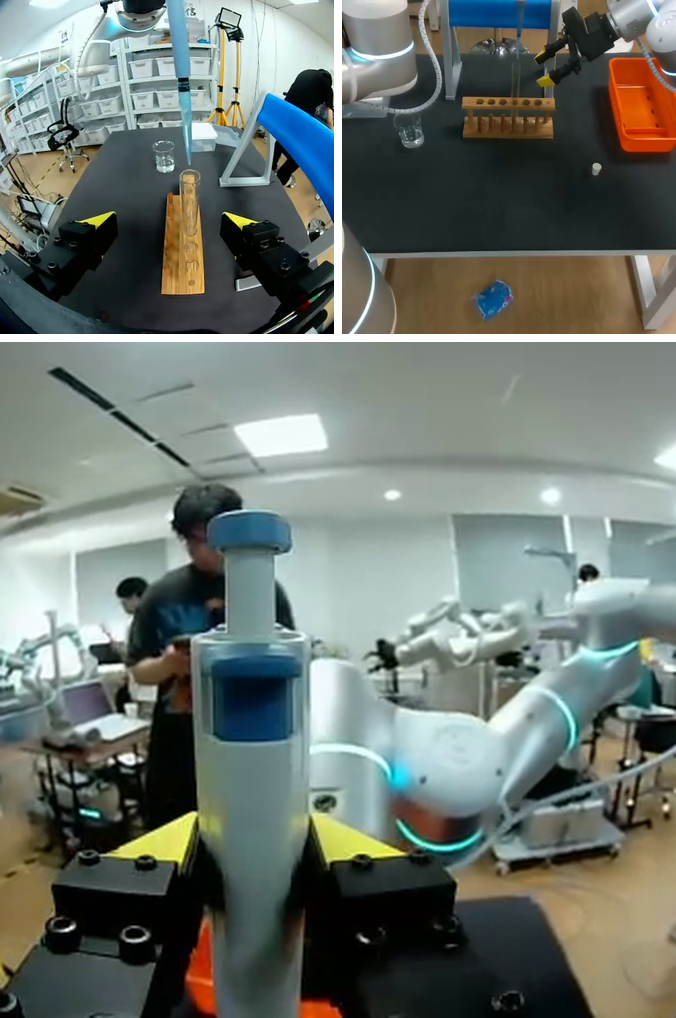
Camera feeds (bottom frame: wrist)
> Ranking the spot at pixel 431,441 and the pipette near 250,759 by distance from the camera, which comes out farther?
The spot at pixel 431,441.
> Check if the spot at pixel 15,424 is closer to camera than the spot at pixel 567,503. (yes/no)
Yes.
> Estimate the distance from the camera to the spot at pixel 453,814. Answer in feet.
Around 1.1 feet.
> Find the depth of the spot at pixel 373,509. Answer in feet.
Around 15.5 feet.
